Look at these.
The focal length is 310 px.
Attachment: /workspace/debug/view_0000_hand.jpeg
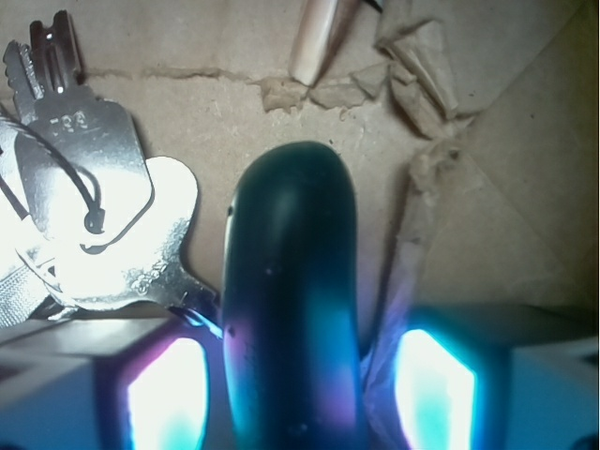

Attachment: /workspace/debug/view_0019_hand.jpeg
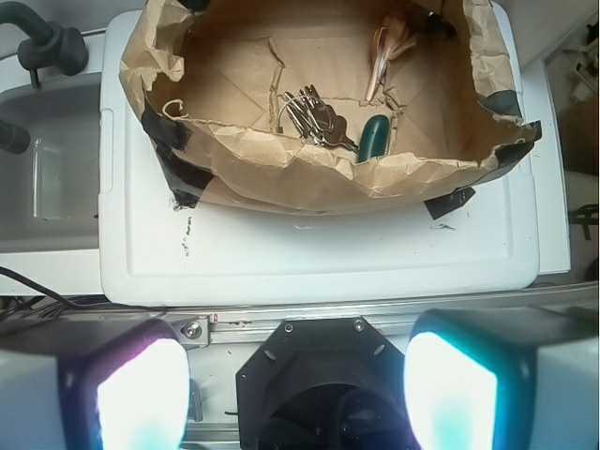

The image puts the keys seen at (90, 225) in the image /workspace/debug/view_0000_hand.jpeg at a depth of 0.060 metres.
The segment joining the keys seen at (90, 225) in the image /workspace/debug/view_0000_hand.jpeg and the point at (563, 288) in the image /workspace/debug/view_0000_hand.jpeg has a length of 0.099 metres.
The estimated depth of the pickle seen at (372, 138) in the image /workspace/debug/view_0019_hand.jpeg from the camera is 0.269 metres.
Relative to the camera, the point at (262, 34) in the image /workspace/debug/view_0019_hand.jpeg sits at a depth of 0.288 metres.
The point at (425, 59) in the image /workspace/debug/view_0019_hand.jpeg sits 0.279 metres from the camera.
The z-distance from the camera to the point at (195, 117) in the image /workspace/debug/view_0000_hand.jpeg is 0.062 metres.
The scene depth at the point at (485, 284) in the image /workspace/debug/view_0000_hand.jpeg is 0.062 metres.
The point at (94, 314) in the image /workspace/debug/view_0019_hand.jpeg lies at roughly 0.284 metres from the camera.
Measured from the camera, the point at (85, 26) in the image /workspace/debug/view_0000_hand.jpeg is 0.061 metres away.
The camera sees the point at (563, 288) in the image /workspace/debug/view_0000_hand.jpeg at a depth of 0.061 metres.
